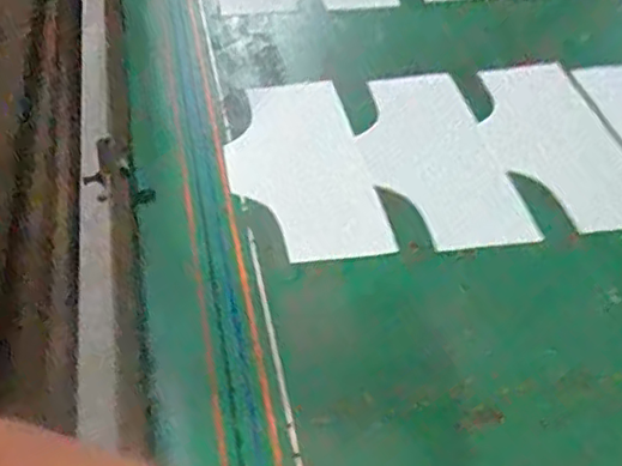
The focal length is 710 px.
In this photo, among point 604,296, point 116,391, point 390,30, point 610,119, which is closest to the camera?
point 116,391

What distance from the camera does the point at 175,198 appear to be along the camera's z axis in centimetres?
87.9

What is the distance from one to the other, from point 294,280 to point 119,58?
56.1 cm

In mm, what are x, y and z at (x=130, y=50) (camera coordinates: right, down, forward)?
(-285, -286, 1116)

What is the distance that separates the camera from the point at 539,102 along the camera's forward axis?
102.7 centimetres

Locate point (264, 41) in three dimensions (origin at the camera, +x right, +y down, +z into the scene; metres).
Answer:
(-0.074, -0.299, 1.124)

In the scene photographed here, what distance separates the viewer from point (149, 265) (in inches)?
31.62

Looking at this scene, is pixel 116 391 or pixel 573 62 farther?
pixel 573 62

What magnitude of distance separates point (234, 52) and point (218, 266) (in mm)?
442

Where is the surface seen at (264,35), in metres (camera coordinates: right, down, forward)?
(-0.075, -0.311, 1.133)

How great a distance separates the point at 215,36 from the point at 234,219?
426 millimetres

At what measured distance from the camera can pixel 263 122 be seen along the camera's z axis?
94.4 centimetres

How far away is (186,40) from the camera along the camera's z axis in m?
1.123

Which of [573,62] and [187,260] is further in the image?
[573,62]

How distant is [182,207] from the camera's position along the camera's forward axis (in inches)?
34.20

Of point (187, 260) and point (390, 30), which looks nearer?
point (187, 260)

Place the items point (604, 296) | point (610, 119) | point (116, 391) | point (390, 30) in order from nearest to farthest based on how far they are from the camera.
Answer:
point (116, 391) < point (604, 296) < point (610, 119) < point (390, 30)

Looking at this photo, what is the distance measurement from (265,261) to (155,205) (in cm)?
18.6

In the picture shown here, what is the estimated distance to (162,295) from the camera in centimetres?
76.6

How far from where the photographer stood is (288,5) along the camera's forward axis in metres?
1.185

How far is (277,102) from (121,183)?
23.7 cm

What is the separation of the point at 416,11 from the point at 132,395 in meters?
0.819

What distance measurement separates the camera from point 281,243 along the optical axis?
782 millimetres
